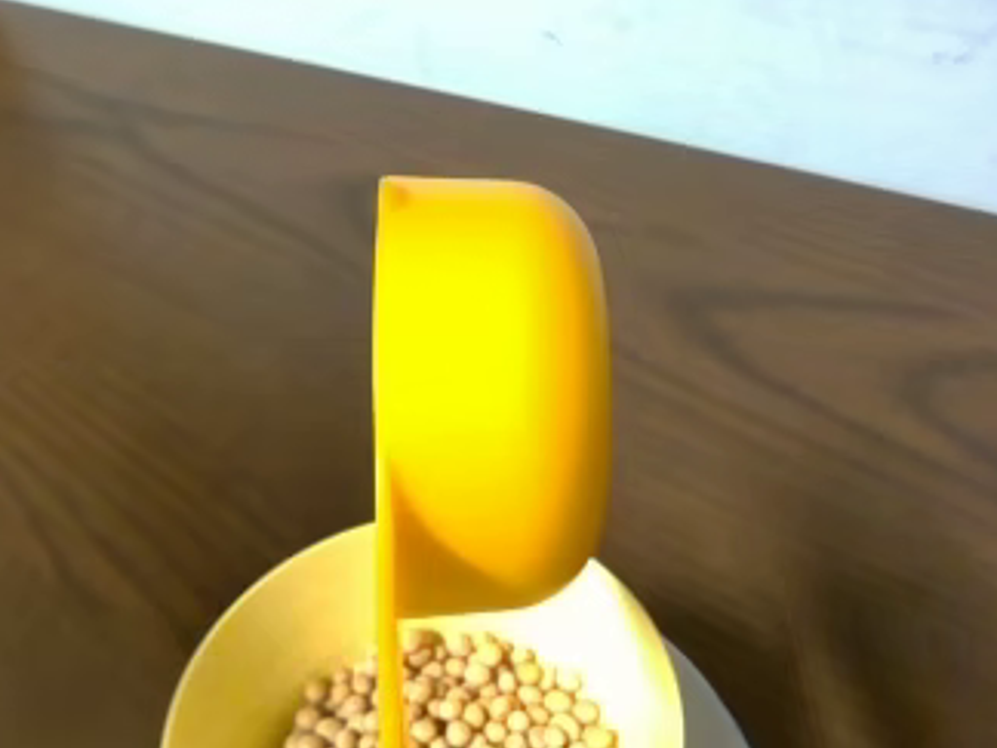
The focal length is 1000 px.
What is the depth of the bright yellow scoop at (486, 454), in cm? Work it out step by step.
Physical span ≈ 2.6 cm
Edges: (378, 455), (608, 453)
Apparent span = √((608 − 378)² + (455 − 453)²) = 230 px
Distance from the camera = focal length × physical span ÷ apparent span = 1000 × 2.6 ÷ 230 = 11.3 cm
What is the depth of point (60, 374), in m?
0.477
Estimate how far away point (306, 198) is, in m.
0.528
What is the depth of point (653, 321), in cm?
41.1
